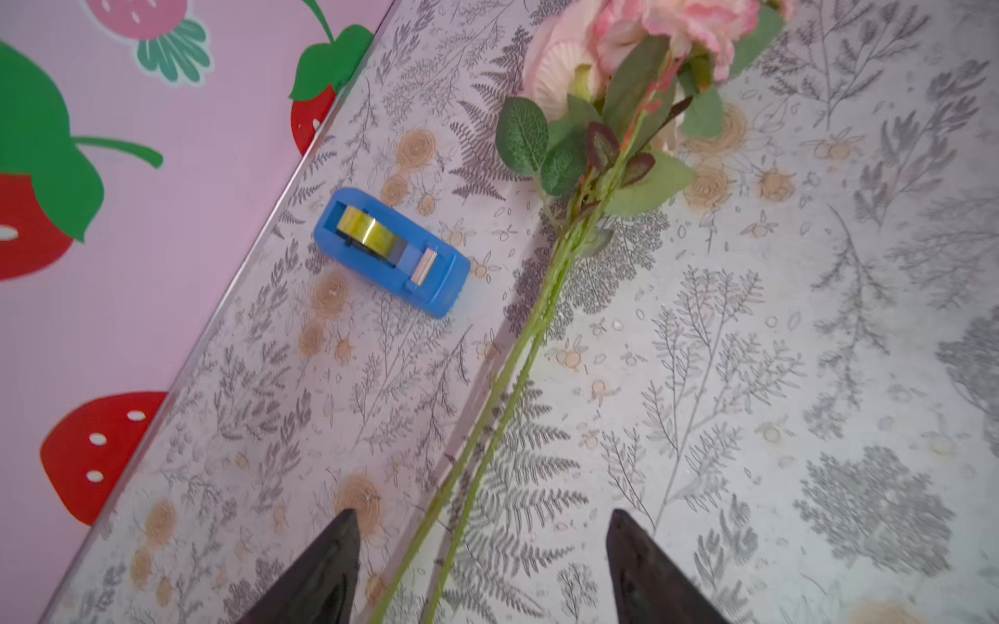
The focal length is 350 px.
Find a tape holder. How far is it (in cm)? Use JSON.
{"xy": [392, 250], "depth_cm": 24.5}
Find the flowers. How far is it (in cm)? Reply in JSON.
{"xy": [611, 136], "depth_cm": 19.3}
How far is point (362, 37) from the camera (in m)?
0.370
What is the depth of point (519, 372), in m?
0.246
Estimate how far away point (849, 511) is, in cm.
17.9
